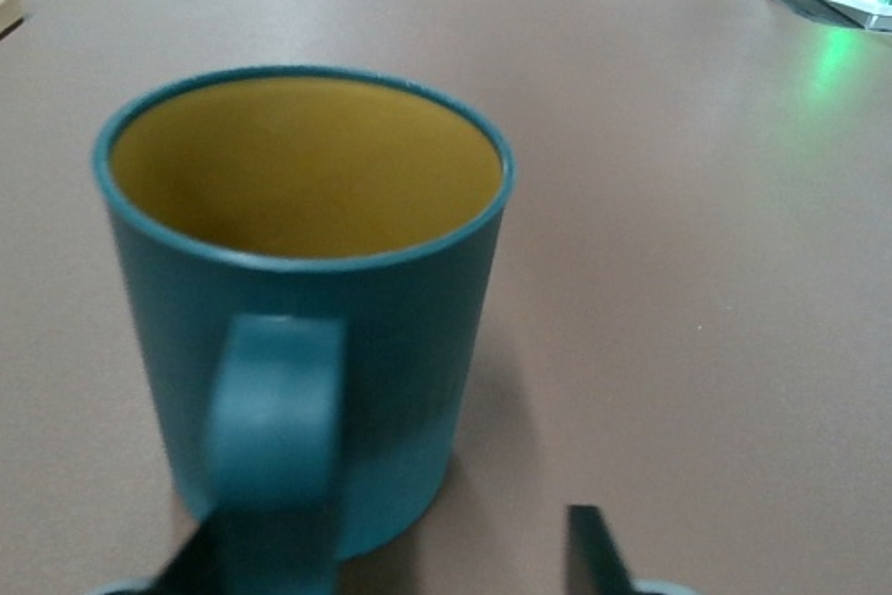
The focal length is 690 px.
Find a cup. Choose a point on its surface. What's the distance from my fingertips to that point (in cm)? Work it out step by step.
Where the fingertips would meet: pixel (409, 527), depth ≈ 16.4 cm
Cup: pixel (308, 212), depth ≈ 17.8 cm
Forward = object depth − fingertip depth = 17.8 − 16.4 = 1.4 cm
Right of the fingertips ≈ -2.7 cm
Down from the fingertips ≈ -7.7 cm
Distance = √(forward² + right² + down²) = √(1.4² + (-2.7)² + (-7.7)²) = 8.3 cm
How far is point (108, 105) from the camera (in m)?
0.34
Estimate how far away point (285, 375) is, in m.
0.10
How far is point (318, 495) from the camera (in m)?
0.10
